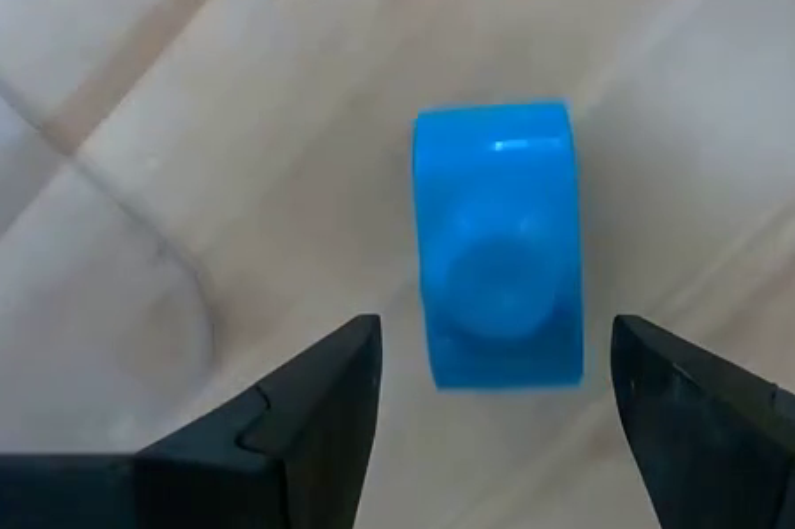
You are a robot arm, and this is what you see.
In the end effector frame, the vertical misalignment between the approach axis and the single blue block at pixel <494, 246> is 2.3 centimetres up.
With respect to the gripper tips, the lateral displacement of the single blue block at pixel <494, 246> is 0.3 centimetres to the left.
